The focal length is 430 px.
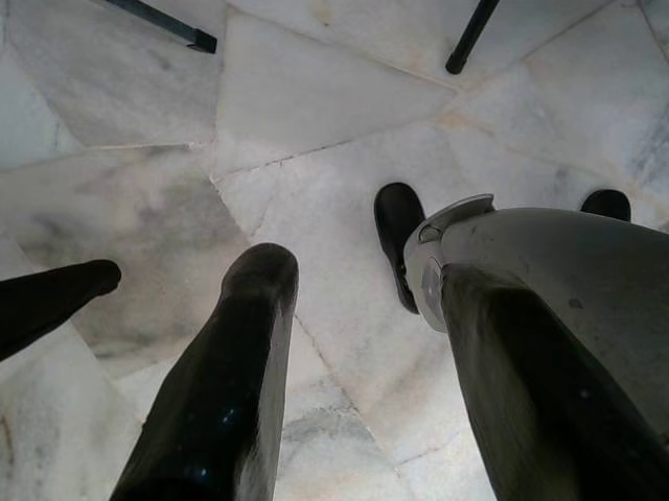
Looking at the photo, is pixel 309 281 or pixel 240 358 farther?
pixel 309 281

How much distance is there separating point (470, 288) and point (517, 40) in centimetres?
60.8

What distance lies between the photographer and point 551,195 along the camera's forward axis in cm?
59.8

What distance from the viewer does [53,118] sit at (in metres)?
0.611

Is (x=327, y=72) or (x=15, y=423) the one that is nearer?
(x=327, y=72)

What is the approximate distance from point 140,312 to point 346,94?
44.6 cm

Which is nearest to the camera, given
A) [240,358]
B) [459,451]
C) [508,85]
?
[240,358]

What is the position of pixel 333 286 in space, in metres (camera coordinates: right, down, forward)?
(-0.007, 0.051, 0.626)

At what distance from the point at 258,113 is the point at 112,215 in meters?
0.267

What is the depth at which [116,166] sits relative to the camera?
617 millimetres

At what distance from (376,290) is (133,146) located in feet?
1.353

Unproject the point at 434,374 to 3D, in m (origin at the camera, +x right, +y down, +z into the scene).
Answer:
(0.143, 0.183, 0.634)

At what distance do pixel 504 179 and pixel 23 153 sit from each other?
0.701 meters

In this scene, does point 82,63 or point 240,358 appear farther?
point 82,63

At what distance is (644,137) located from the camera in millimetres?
583

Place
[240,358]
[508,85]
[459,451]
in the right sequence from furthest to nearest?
[459,451]
[508,85]
[240,358]

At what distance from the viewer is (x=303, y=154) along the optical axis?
1.979 feet

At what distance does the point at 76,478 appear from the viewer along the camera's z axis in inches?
27.02

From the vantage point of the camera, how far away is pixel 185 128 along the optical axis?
1.984 feet

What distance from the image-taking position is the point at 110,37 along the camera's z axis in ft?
1.936

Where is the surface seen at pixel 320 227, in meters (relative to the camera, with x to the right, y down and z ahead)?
(-0.027, -0.037, 0.616)

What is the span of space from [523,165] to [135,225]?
1.868 feet

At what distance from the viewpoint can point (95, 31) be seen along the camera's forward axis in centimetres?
59.0
